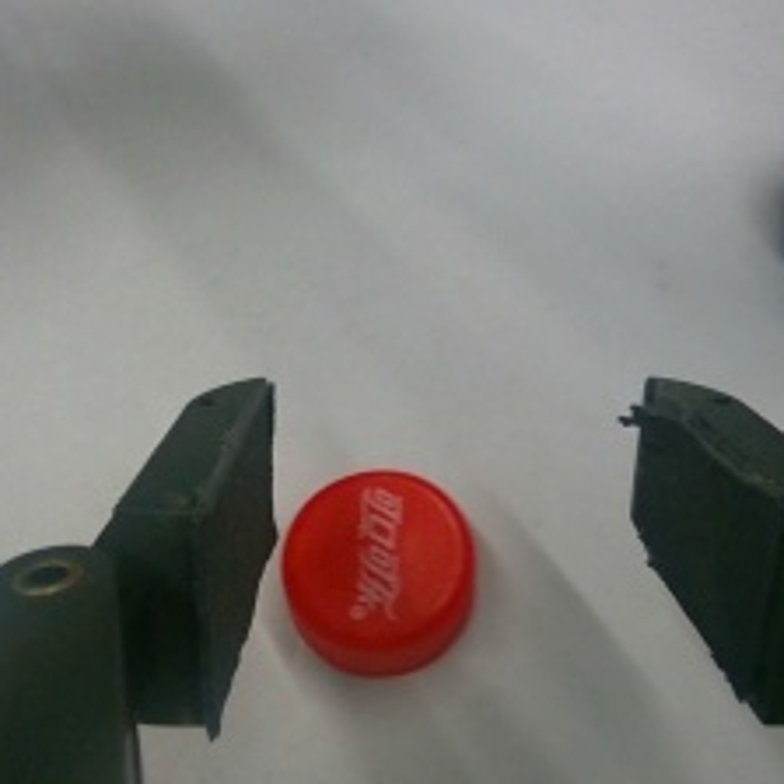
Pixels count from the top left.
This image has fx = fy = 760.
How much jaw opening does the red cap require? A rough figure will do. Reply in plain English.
Around 1 inch across.

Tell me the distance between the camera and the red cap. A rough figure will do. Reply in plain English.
Roughly 5 inches from the viewpoint.

